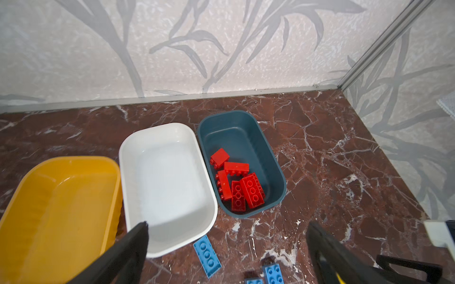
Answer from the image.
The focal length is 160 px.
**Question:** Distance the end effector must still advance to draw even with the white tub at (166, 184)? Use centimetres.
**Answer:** Looks like 23.9 centimetres.

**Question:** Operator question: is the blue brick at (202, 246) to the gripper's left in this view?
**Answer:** Yes.

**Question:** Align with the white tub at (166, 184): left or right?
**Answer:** Easy: left.

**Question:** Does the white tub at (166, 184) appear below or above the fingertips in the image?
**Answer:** The white tub at (166, 184) appears above the fingertips in the image.

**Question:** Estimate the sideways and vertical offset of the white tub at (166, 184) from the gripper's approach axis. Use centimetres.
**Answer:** Move 14.0 centimetres left and 17.1 centimetres down.

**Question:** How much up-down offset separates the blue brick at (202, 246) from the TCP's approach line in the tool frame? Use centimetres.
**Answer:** Roughly 24.5 centimetres down.

